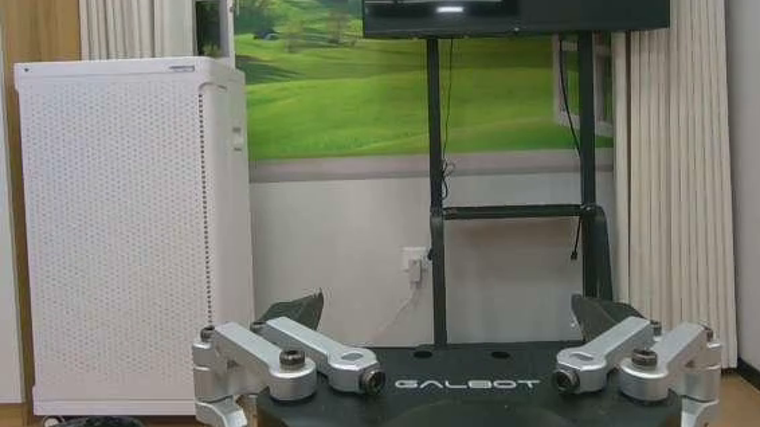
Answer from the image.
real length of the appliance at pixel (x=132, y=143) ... 0.99 m.
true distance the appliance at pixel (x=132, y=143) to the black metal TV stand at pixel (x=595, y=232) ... 1.40 m.
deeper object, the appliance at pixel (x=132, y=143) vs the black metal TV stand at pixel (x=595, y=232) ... The black metal TV stand.
